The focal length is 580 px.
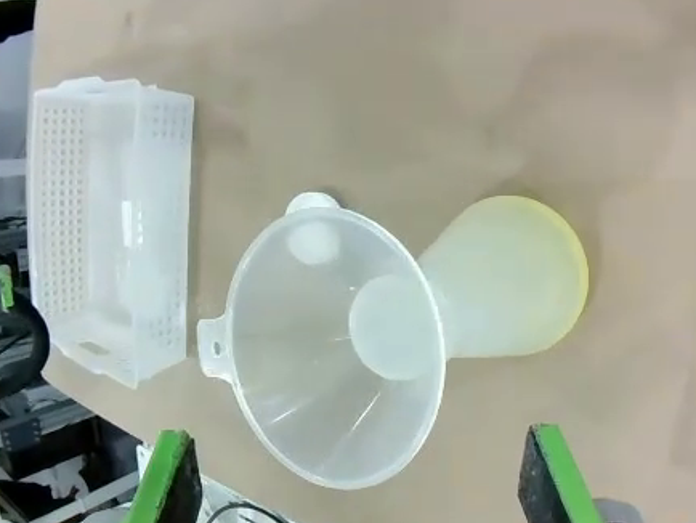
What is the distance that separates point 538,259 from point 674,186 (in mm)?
99

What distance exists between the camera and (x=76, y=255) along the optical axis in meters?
0.641

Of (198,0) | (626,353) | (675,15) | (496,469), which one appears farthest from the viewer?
(198,0)

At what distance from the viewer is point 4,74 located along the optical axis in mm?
2597

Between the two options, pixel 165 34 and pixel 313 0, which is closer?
pixel 313 0

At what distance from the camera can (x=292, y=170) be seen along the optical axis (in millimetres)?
473

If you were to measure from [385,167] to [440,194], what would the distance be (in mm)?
48

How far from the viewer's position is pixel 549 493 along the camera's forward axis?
11.1 cm

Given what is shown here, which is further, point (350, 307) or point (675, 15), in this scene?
point (675, 15)

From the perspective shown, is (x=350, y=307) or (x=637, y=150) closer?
(x=350, y=307)

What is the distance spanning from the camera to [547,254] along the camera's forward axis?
0.339 m

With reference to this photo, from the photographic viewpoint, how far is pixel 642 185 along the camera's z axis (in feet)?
1.068

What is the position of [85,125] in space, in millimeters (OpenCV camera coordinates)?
(-304, -161, 616)

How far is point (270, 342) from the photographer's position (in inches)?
9.22

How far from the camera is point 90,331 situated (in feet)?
2.068

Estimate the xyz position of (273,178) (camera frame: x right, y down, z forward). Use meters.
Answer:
(-0.063, -0.070, 0.484)

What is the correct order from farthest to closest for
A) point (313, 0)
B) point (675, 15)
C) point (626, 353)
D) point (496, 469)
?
1. point (313, 0)
2. point (496, 469)
3. point (626, 353)
4. point (675, 15)

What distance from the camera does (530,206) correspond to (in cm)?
36.0

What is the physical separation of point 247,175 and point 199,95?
0.100m

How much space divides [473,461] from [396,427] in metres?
0.241

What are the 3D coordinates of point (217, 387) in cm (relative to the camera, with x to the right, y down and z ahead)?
(-13.1, 12.6, 56.1)

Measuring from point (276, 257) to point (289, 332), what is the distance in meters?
0.035

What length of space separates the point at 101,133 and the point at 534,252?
501 millimetres
